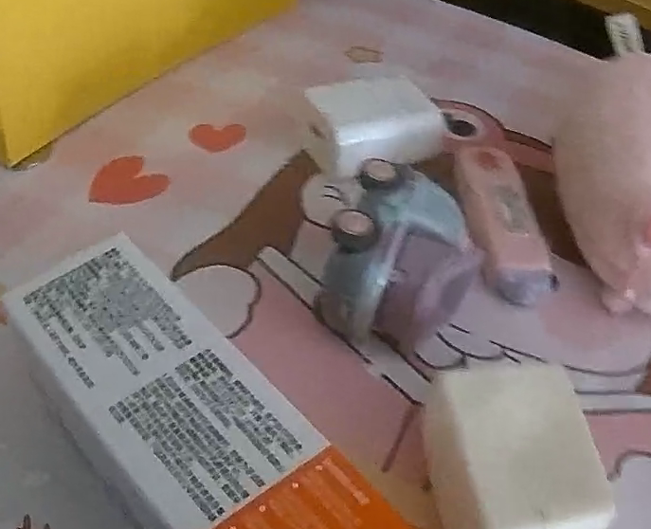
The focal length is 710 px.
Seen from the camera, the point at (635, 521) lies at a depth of twenty centimetres.
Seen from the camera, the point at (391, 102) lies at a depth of thirty centimetres.
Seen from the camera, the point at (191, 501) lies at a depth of thirteen centimetres.
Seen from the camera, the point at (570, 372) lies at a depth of twenty-four centimetres.
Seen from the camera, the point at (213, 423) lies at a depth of fifteen centimetres.
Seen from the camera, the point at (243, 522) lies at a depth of twelve centimetres.
